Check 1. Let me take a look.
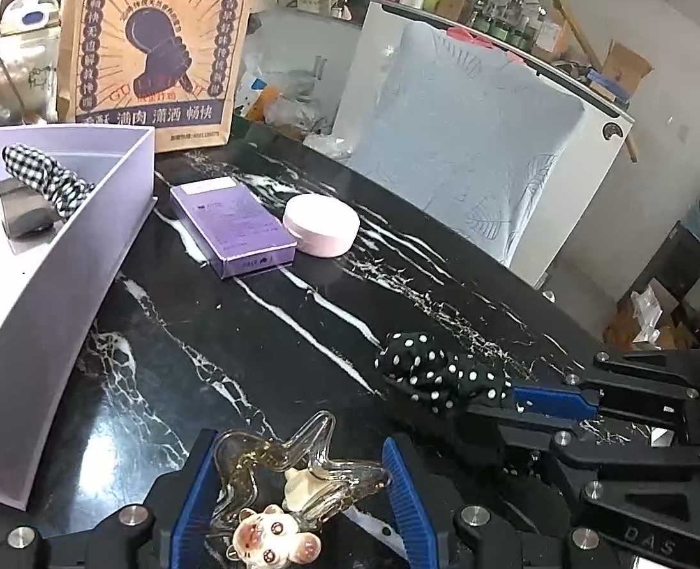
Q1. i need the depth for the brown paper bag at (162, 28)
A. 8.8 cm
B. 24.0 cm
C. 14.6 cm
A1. B

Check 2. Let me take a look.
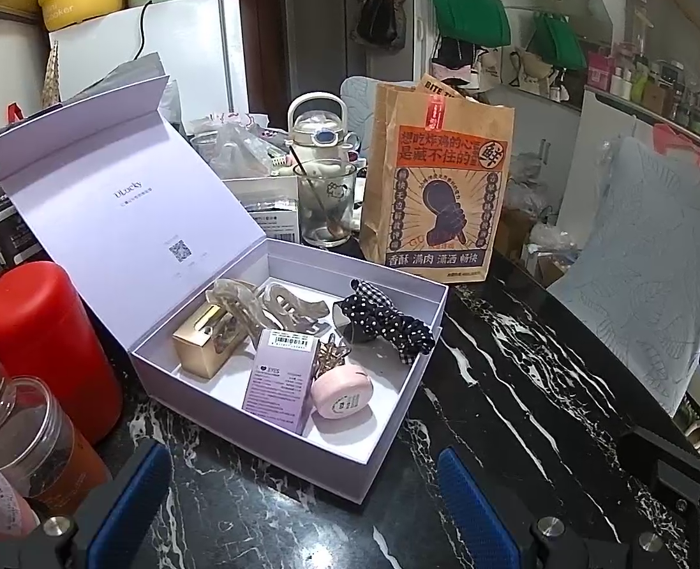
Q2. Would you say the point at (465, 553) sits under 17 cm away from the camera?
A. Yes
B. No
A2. B

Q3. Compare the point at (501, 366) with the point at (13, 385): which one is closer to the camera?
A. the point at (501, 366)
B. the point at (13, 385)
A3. B

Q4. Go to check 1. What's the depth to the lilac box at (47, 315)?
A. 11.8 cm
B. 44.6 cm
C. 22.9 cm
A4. A

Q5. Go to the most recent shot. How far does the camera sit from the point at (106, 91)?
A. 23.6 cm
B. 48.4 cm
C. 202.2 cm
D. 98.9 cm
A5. B

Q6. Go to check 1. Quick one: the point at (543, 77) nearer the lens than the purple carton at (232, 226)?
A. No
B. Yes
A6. A

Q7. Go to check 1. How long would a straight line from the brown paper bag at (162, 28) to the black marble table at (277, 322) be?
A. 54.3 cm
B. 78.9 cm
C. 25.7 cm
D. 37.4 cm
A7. C

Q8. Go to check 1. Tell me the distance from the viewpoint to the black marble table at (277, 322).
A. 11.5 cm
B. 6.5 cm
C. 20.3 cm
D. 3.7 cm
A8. C

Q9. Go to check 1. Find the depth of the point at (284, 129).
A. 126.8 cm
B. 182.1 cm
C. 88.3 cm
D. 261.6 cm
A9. B

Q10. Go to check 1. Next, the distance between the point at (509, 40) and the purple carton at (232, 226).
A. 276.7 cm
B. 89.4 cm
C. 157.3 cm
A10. C

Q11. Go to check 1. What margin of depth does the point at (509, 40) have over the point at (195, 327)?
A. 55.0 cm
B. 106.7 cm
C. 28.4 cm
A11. B

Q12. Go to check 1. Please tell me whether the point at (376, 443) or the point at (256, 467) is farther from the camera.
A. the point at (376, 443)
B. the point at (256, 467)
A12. A

